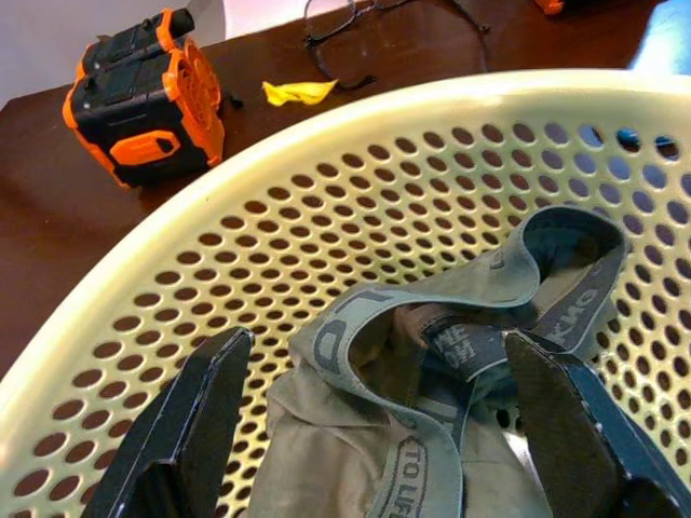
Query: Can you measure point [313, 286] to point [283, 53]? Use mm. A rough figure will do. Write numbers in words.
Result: three hundred thirty millimetres
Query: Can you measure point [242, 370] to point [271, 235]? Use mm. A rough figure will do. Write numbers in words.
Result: one hundred ten millimetres
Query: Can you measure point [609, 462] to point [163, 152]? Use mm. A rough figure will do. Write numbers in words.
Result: three hundred seventy-one millimetres
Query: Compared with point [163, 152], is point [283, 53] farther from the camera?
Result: yes
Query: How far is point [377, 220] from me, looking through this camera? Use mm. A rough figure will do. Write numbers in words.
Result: two hundred twenty-three millimetres
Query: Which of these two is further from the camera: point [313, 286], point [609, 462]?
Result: point [313, 286]
